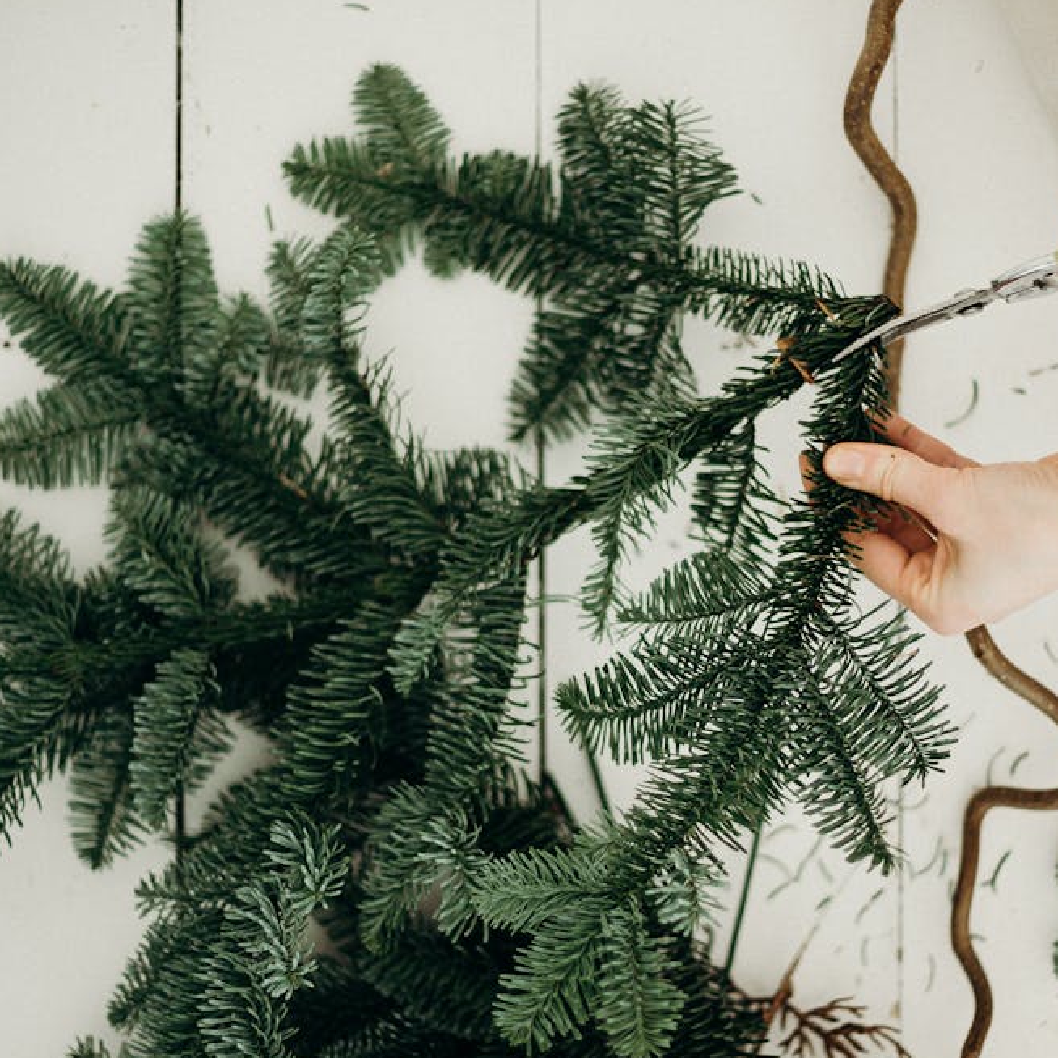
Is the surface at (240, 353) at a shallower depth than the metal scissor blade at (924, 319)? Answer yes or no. no
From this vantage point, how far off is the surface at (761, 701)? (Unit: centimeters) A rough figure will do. approx. 46 centimeters
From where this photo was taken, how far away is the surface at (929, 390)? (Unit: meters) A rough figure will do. approx. 0.69 meters
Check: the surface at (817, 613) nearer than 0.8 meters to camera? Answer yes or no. yes
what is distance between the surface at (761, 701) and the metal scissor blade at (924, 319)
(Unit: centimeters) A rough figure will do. approx. 16 centimeters
